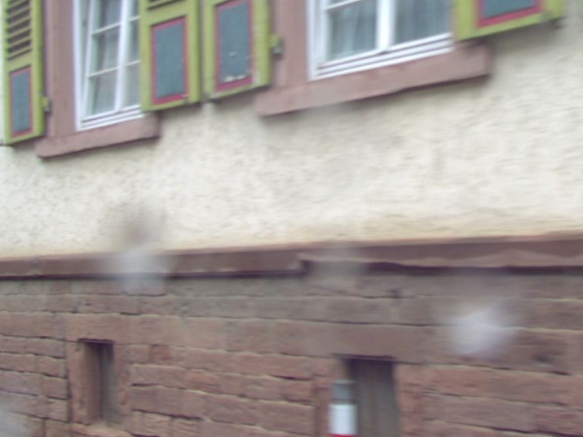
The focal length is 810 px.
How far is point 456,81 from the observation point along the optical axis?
12.0 ft

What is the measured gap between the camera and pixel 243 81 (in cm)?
453

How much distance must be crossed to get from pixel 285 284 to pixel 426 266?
920 millimetres

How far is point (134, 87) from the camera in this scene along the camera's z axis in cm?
562

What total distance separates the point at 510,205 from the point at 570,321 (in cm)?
56

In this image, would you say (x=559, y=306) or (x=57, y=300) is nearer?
(x=559, y=306)

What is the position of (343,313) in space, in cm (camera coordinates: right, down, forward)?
(26, 46, 401)

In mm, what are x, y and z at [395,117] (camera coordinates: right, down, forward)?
(501, -464, 3876)

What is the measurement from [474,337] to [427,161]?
0.82 meters

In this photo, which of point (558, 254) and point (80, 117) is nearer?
point (558, 254)

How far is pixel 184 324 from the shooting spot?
4801mm

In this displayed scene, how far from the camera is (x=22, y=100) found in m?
6.12

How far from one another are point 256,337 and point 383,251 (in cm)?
98

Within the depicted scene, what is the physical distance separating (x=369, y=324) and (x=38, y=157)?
316cm

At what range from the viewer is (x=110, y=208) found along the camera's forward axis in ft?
17.7

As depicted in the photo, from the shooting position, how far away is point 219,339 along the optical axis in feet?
15.0

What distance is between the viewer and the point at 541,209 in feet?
11.0

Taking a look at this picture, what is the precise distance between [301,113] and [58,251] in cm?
239

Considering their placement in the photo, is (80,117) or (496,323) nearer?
(496,323)

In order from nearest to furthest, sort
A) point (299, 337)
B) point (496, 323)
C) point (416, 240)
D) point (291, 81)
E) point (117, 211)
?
point (496, 323)
point (416, 240)
point (299, 337)
point (291, 81)
point (117, 211)

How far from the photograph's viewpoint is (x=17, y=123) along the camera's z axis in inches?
240

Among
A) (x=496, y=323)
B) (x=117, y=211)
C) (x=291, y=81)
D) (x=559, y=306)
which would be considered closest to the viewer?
(x=559, y=306)

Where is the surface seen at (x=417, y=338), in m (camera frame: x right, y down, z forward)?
(0.59, 0.54, 3.71)
